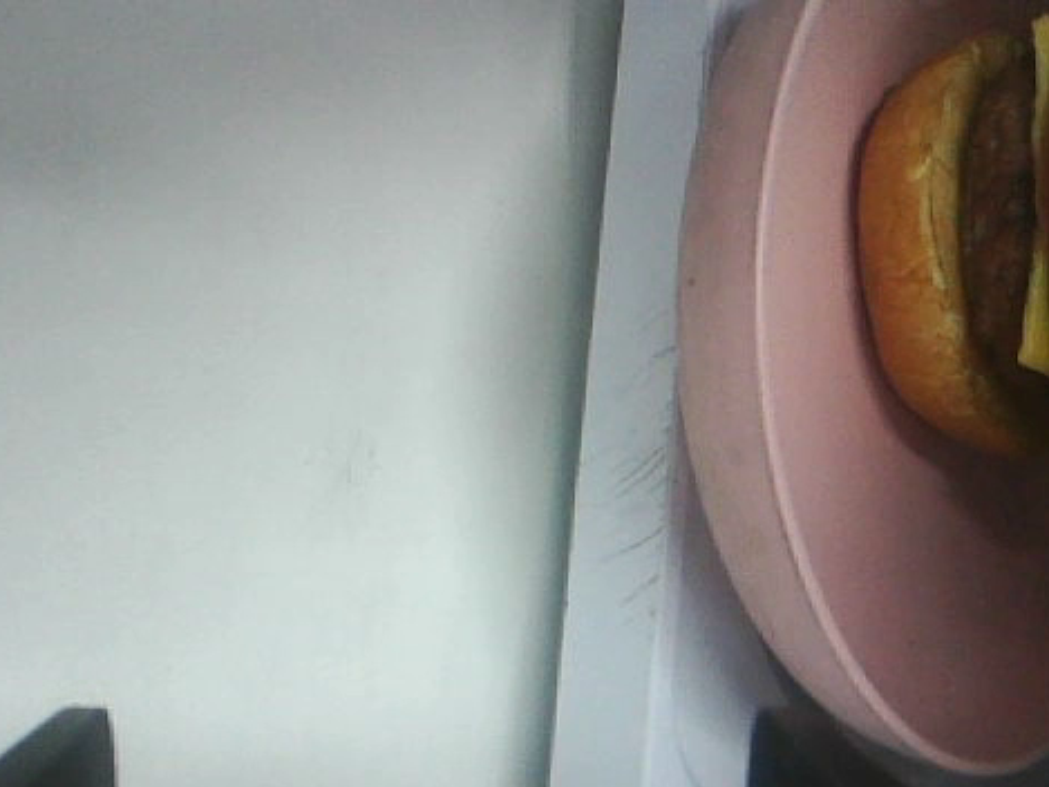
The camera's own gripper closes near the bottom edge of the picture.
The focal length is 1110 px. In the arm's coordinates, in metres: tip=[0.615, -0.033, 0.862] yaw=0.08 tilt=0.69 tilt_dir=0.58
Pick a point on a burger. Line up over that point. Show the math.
Burger: pixel (967, 244)
Going straight down, the gripper lands at: (76, 632)
Gap right in the picture ≈ 0.192 m
Gap up in the picture ≈ 0.084 m
Picture right, in the arm's axes = (cos(yaw), sin(yaw)) = (cos(0.08), sin(0.08)) = (0.997, 0.080)
Picture up, in the arm's axes = (-sin(yaw), cos(yaw)) = (-0.080, 0.997)
Move = gap right × picture right + gap up × picture up = 0.192 × (0.997, 0.080) + 0.084 × (-0.080, 0.997) = (0.185, 0.099) m
New position = tip + move = (0.615, -0.033) + (0.185, 0.099) = (0.800, 0.066) m
Length of the move = √(0.185² + 0.099²) = 0.210 m
Lined up before moving (within 0.02 m)? 0.210 ≥ 0.02, so no
